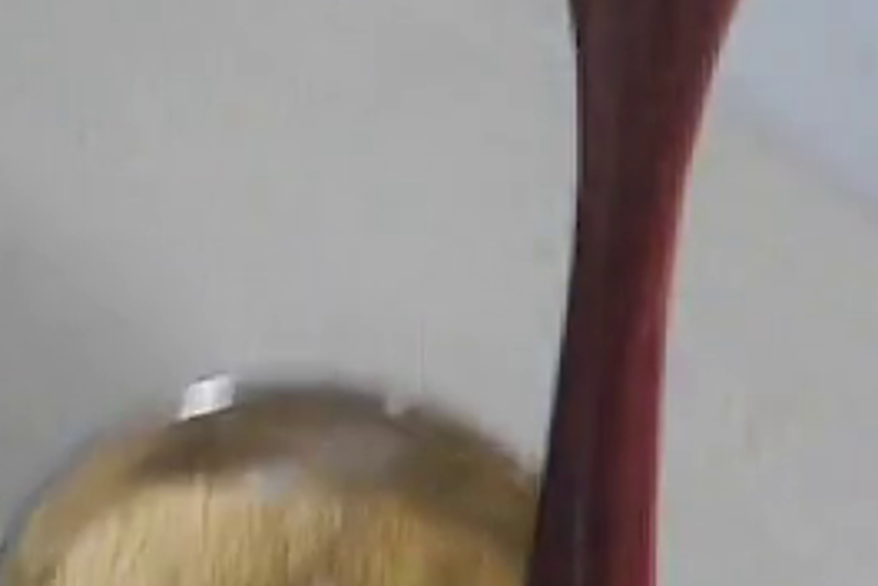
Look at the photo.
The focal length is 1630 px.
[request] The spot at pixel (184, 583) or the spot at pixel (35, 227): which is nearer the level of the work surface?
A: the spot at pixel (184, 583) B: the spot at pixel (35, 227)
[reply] B
